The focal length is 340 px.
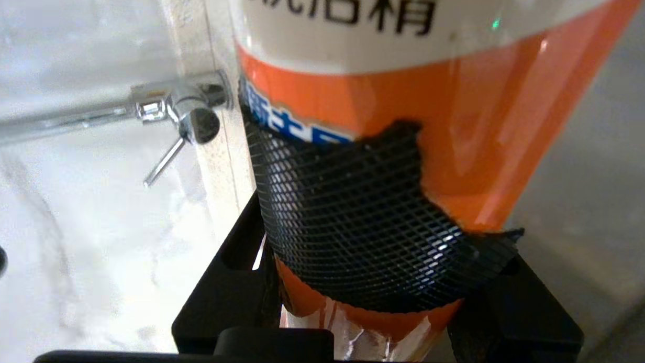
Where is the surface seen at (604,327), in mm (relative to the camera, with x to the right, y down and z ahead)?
(279, 145, 326)

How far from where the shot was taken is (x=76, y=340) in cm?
62.0

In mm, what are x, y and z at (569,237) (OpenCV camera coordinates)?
(256, 57, 342)

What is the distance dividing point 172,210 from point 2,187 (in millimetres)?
207

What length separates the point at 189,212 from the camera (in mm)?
581

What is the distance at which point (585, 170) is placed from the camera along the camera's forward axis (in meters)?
0.311

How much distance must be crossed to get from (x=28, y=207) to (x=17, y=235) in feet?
0.165

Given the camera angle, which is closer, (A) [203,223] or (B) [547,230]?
(B) [547,230]

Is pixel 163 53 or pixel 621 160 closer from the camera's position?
pixel 621 160

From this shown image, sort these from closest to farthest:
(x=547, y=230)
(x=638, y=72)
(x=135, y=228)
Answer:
(x=638, y=72)
(x=547, y=230)
(x=135, y=228)

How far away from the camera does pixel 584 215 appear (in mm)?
324

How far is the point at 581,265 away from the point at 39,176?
2.109ft

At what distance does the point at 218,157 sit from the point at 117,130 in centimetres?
14.3

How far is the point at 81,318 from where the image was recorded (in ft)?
1.951

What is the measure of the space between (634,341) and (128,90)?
1.960ft

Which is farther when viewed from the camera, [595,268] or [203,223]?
[203,223]

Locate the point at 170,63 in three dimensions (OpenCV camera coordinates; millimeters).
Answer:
(-192, -149, 432)

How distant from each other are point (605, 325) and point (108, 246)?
65.4cm

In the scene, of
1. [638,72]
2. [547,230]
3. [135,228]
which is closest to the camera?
[638,72]

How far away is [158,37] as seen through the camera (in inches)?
16.27

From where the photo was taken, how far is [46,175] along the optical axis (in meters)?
0.438

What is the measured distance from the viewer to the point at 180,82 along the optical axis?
406mm

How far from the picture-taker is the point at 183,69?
44.0 cm
